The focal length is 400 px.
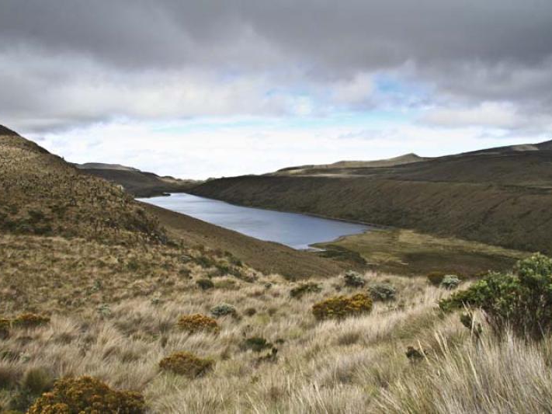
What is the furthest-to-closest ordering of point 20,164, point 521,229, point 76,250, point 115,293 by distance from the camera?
1. point 521,229
2. point 20,164
3. point 76,250
4. point 115,293

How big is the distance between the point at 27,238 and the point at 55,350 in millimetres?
22119

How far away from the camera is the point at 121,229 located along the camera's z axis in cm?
3364

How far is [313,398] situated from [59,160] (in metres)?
58.5

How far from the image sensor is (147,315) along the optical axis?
37.7 ft

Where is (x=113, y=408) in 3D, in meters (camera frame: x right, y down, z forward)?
(-2.03, 2.52, 4.99)

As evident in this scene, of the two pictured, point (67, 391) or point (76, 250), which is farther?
point (76, 250)

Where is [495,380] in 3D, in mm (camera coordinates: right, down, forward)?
(1584, 1257, 2962)

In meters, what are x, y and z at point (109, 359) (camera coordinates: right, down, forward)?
(-3.08, 2.81, 7.36)

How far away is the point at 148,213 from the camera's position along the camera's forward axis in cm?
4158

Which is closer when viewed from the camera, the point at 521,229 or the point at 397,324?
the point at 397,324

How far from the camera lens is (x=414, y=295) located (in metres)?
15.0

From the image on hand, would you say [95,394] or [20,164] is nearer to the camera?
[95,394]

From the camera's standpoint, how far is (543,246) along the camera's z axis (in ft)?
230

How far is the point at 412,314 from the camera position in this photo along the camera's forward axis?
29.0ft

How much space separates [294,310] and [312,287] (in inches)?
146

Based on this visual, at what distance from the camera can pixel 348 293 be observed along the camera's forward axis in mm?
16322

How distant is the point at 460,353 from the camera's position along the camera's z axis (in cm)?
347

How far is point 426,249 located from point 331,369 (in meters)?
71.4

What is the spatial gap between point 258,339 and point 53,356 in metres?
4.06

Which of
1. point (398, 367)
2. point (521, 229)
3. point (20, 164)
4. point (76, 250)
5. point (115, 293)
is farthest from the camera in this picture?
point (521, 229)

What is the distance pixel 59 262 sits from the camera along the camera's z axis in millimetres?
22104

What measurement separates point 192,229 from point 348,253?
25.0m
